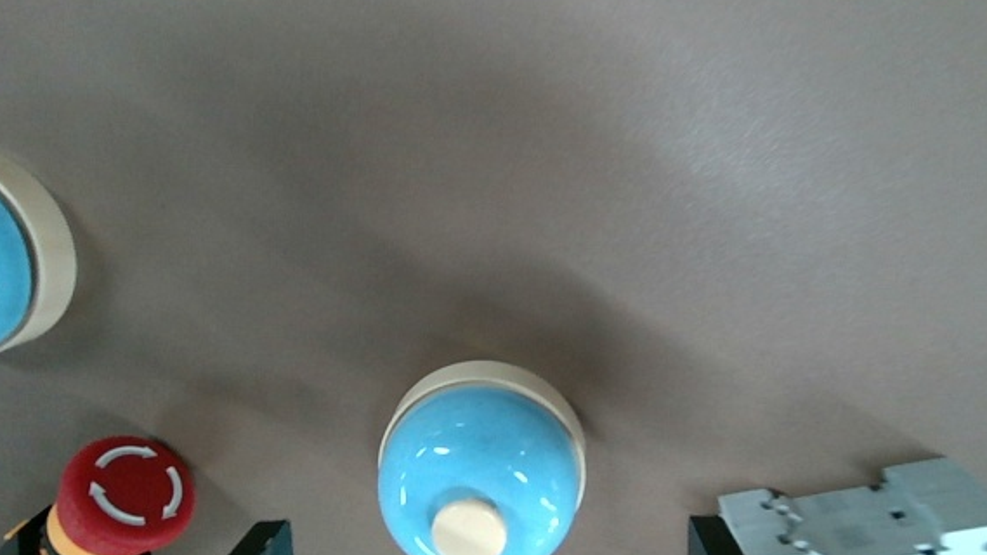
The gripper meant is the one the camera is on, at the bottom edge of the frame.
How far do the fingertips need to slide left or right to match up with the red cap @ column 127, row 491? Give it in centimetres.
Left by 10.9 centimeters
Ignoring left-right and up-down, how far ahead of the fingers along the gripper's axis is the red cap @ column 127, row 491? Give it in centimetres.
~3.4 centimeters
